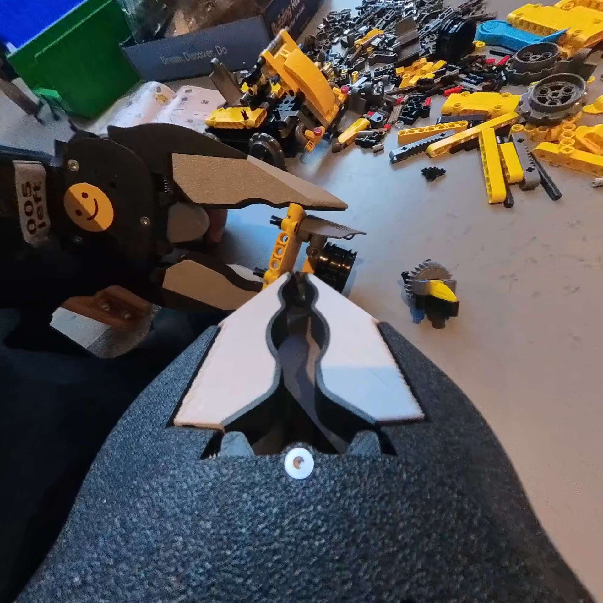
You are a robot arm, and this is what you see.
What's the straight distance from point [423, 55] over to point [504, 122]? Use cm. 15.6 cm
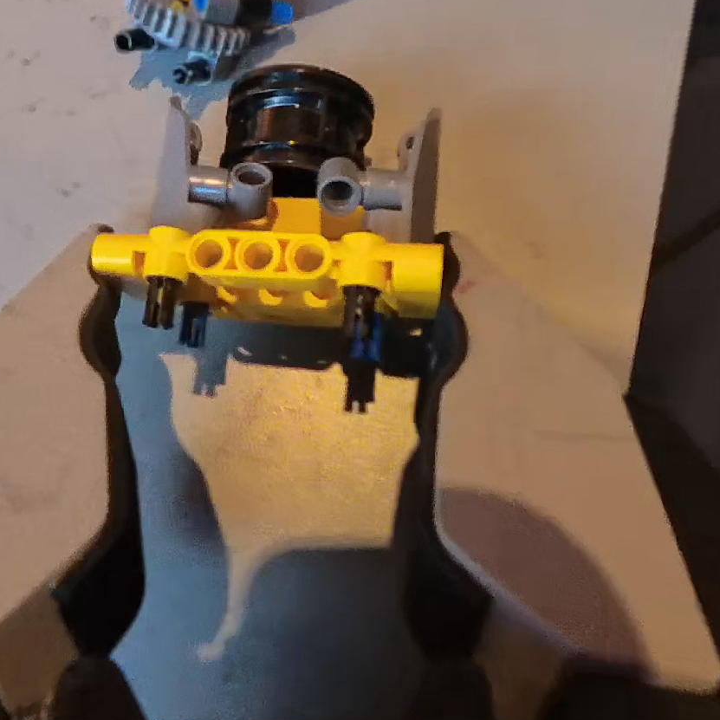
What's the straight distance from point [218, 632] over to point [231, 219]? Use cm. 8.2 cm
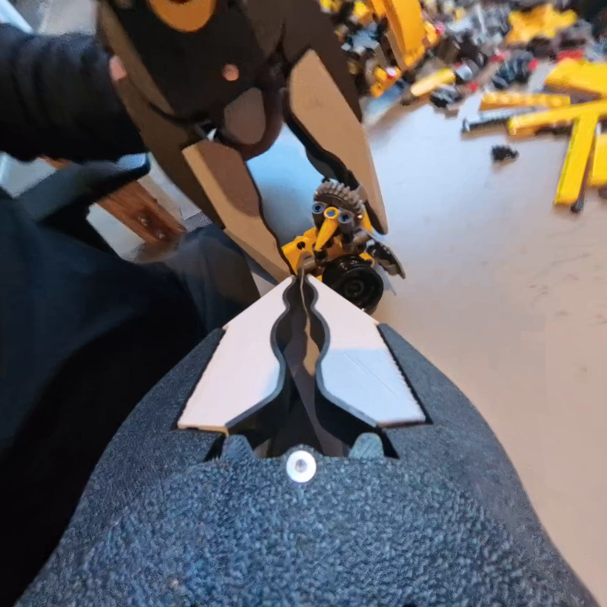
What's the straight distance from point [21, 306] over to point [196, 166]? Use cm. 13.3 cm
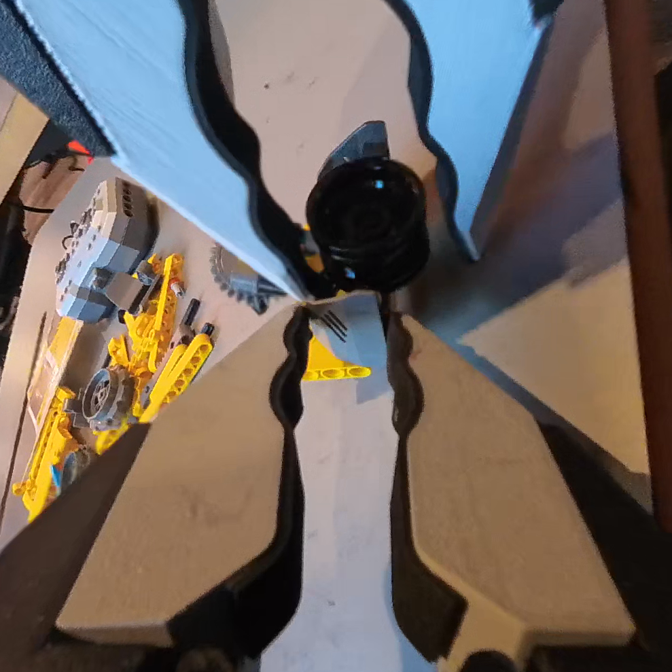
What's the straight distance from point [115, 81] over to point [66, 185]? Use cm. 457.2 cm
